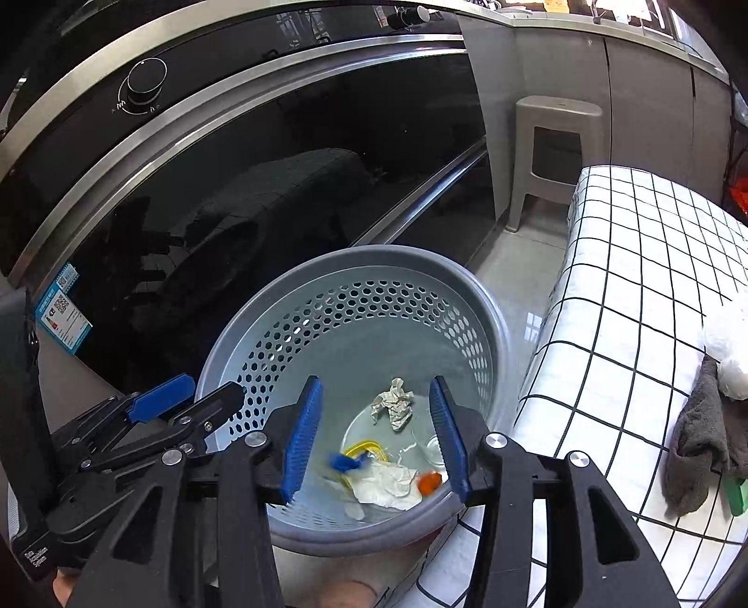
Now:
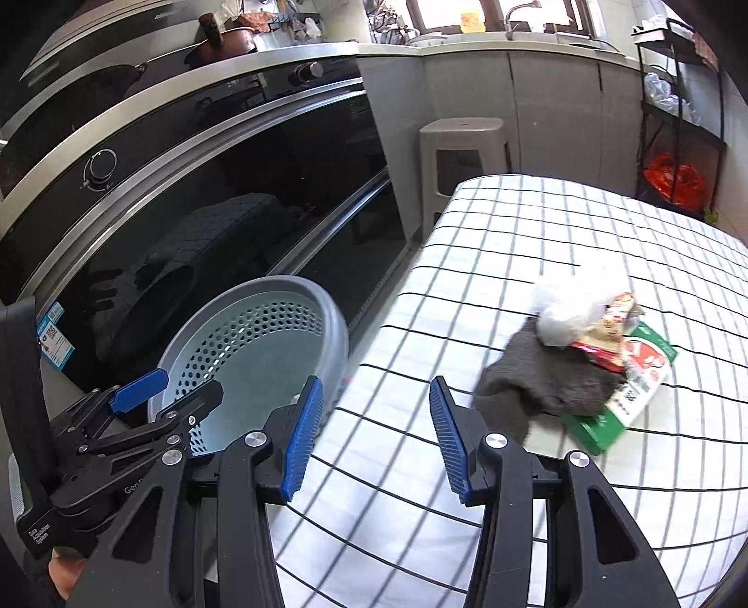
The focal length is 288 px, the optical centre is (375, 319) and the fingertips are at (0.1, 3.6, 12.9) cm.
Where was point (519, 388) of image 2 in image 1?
[716, 450]
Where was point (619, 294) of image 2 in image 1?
out of view
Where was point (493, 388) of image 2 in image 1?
[696, 449]
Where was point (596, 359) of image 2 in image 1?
out of view
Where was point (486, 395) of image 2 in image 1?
[687, 456]
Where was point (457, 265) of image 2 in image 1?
[623, 270]
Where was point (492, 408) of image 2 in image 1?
[687, 470]
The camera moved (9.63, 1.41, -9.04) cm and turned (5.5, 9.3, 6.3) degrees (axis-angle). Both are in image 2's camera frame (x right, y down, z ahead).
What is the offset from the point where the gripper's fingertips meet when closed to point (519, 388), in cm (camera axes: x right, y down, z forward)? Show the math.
Match in image 1: (716, 450)
Lens distortion: too large to triangulate
Estimated depth ≈ 16.6 cm
Right of the camera ≈ 9.3 cm
Down from the camera ≈ 4.5 cm
From the fingertips = (right, down, depth) - fingertips = (9.3, 4.5, 16.6) - (0.1, 3.6, 12.9) = (9.2, 0.9, 3.7) cm
Between the fingers? no
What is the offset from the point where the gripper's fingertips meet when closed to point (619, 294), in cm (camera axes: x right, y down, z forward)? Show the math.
Match in image 1: out of view, so can't triangulate
Estimated depth ≈ 16.5 cm
Right of the camera ≈ 19.3 cm
Down from the camera ≈ -1.9 cm
From the fingertips = (right, down, depth) - fingertips = (19.3, -1.9, 16.5) - (0.1, 3.6, 12.9) = (19.2, -5.5, 3.6) cm
Between the fingers? no
